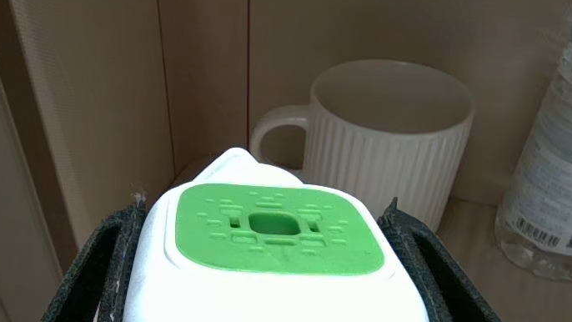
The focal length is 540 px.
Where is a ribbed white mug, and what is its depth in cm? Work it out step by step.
Position in the image: (387, 116)
Edge pixels: (293, 105), (459, 160)
Apparent size = √((459 - 293)² + (160 - 105)²) = 175 px
Actual size ≈ 9.1 cm
Distance = focal length × actual size / apparent size = 540 × 9.1 / 175 = 28.1 cm
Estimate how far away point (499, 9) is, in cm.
27.6
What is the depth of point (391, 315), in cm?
7.2
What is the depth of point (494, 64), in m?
0.293
